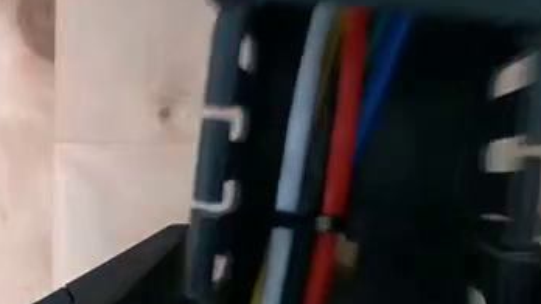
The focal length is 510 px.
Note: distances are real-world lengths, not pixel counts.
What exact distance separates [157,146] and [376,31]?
0.062 meters

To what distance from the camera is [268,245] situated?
0.105m

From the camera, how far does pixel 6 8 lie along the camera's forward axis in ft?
0.456

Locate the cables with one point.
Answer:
[316,193]

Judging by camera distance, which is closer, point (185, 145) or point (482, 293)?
point (482, 293)

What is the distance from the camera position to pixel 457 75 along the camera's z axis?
107mm

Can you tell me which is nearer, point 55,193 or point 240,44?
point 240,44

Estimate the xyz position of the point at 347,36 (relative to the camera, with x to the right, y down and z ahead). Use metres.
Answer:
(0.016, -0.024, 0.103)

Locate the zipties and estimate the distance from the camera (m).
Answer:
(296, 217), 0.105 m

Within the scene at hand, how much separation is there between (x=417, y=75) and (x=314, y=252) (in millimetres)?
44

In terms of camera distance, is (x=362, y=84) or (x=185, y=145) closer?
(x=362, y=84)

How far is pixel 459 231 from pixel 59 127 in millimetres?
103

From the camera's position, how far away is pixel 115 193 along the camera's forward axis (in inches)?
5.20

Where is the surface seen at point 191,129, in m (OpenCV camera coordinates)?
(-0.020, -0.006, 0.129)

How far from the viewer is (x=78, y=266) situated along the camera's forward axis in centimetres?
13.3

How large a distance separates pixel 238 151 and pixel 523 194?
1.95 inches

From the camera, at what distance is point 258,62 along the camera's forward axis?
102mm

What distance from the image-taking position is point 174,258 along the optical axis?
93 millimetres

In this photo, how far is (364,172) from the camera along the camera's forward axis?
11.1 cm
